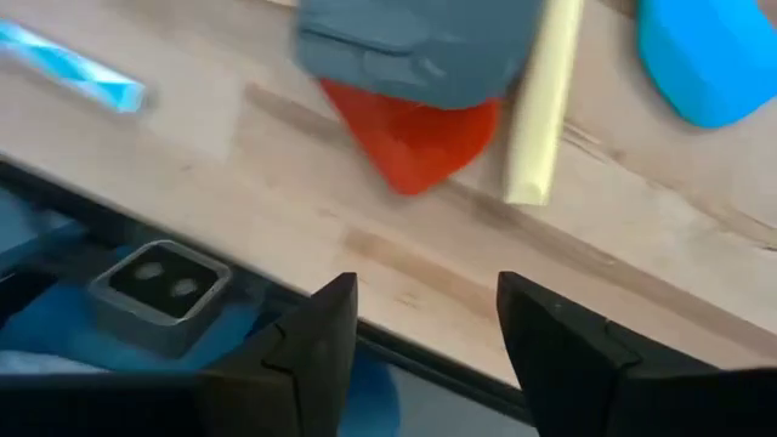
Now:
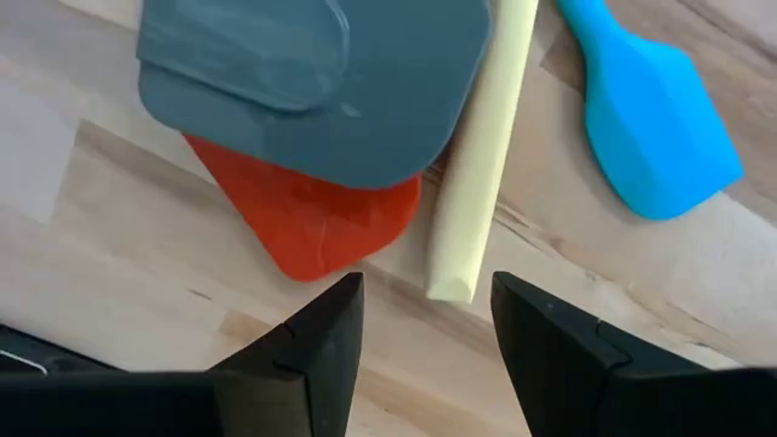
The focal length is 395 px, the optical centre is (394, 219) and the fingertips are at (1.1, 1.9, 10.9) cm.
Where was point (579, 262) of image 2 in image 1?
[641, 173]
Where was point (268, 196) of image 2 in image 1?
[380, 125]
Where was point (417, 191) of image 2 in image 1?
[492, 119]
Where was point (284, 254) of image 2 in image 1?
[392, 172]
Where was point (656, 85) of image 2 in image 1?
[705, 3]
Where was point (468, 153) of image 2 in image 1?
[535, 77]
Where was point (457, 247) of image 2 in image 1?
[529, 157]
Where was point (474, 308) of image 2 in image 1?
[547, 213]
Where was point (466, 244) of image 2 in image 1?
[537, 155]
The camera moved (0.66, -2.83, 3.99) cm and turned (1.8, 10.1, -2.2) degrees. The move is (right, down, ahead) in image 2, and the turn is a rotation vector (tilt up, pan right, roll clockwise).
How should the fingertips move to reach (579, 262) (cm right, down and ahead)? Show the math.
Same point in image 1: (641, 173)
Lens distortion: small
With the camera's turn undone = (641, 173) rotated by (-1.8, -10.1, 2.2) degrees = (554, 196)
Shift in y = 196 - 262 = -66 px
Pixels from centre = 196 - 219 = -23 px
Depth = (focal length × move down - pixels from centre × move ahead) / shift = (395 × (-2.83) - (-23) × 3.99) / (-66) = (-1117.85 - (-91.77)) / (-66) = -1026.08 / (-66) = 15.5 cm
Right of the camera = (x - centre x) × depth / focal length = (579 - 394) × 15.5 / 395 = 7.3 cm
Down from the camera = (y - centre y) × depth / focal length = (262 - 219) × 15.5 / 395 = 1.7 cm
From the fingertips = (right, down, depth) - fingertips = (7.3, 1.7, 15.5) - (1.1, 1.9, 10.9) = (6.2, -0.2, 4.6) cm
Between the fingers? no
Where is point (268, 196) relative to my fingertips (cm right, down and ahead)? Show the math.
Same point in image 1: (380, 125)
Lens distortion: small
With the camera's turn undone = (380, 125) rotated by (-1.8, -10.1, 2.2) degrees = (313, 134)
Shift in y = 134 - 196 = -62 px
Pixels from centre = 134 - 219 = -85 px
Depth = (focal length × move down - pixels from centre × move ahead) / shift = (395 × (-2.83) - (-85) × 3.99) / (-62) = (-1117.85 - (-339.15)) / (-62) = -778.7 / (-62) = 12.6 cm
Right of the camera = (x - centre x) × depth / focal length = (268 - 394) × 12.6 / 395 = -4.0 cm
Down from the camera = (y - centre y) × depth / focal length = (196 - 219) × 12.6 / 395 = -0.7 cm
From the fingertips = (right, down, depth) - fingertips = (-4.0, -0.7, 12.6) - (1.1, 1.9, 10.9) = (-5.1, -2.6, 1.7) cm
Between the fingers? no
